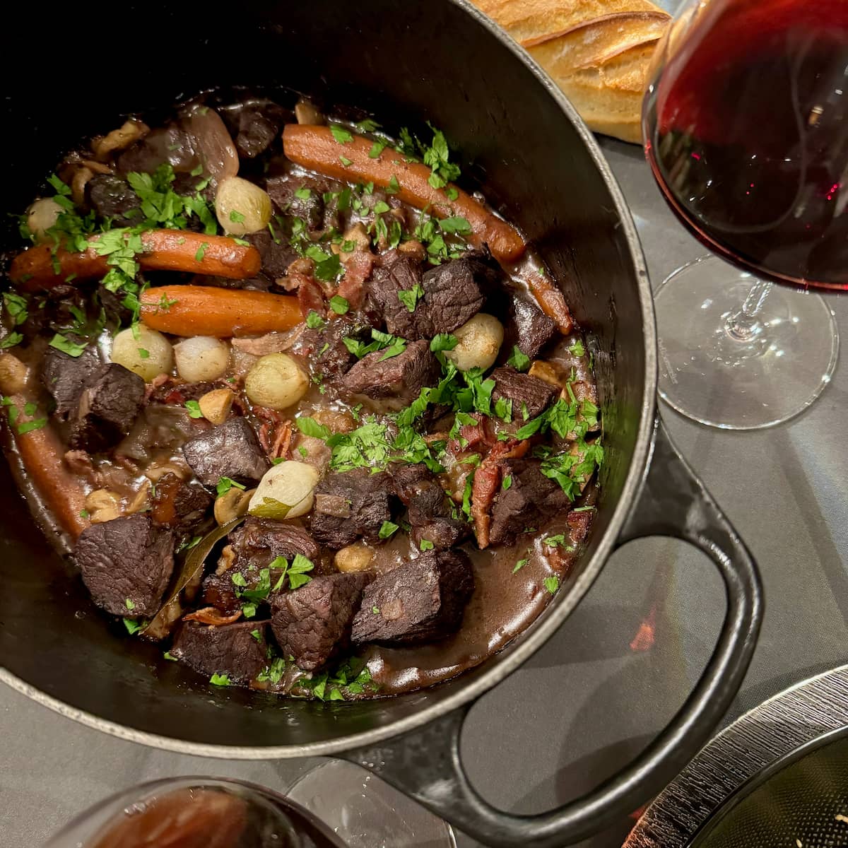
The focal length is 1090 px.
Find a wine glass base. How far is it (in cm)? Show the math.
Pixel: (735, 361)
Endpoints: (657, 319), (828, 380)
Size in pixels = √((828 − 657)² + (380 − 319)²) = 182 px
Physical size ≈ 7.7 cm
Distance = focal length × physical size ÷ size in pixels = 1090 × 7.7 ÷ 182 = 46.1 cm
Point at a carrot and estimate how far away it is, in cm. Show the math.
Pixel: (152, 258)
Endpoints: (9, 268), (257, 251)
Size in pixels = √((257 − 9)² + (268 − 251)²) = 249 px
Physical size ≈ 10.0 cm
Distance = focal length × physical size ÷ size in pixels = 1090 × 10.0 ÷ 249 = 43.8 cm
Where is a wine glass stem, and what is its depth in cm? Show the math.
Pixel: (749, 313)
Endpoints: (735, 338), (766, 280)
Size in pixels = √((766 − 735)² + (338 − 280)²) = 66 px
Physical size ≈ 2.8 cm
Distance = focal length × physical size ÷ size in pixels = 1090 × 2.8 ÷ 66 = 46.2 cm
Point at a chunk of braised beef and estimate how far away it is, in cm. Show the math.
Pixel: (416, 601)
Endpoints: (351, 637), (470, 569)
Size in pixels = √((470 − 351)² + (637 − 569)²) = 137 px
Physical size ≈ 4.9 cm
Distance = focal length × physical size ÷ size in pixels = 1090 × 4.9 ÷ 137 = 39.0 cm
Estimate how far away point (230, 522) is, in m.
0.415
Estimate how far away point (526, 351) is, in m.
0.421
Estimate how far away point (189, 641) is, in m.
0.400
